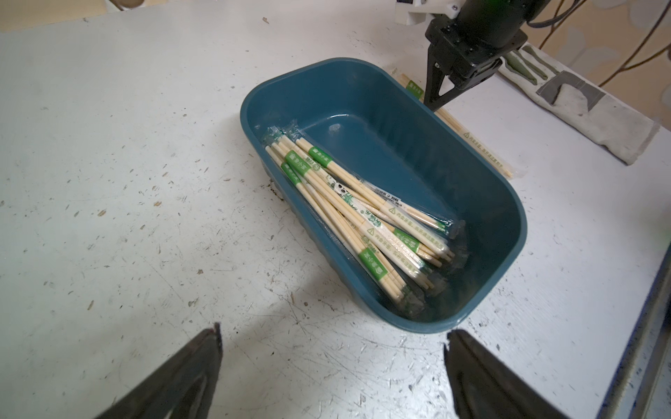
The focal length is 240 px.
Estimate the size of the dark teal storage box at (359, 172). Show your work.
Real size ≈ 26.1 cm
Edge pixels: (264, 82), (486, 293)
Size in the image = √((486 - 264)² + (293 - 82)²) = 306 px
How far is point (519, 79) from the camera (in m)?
0.392
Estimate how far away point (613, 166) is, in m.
0.333
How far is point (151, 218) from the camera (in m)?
0.218
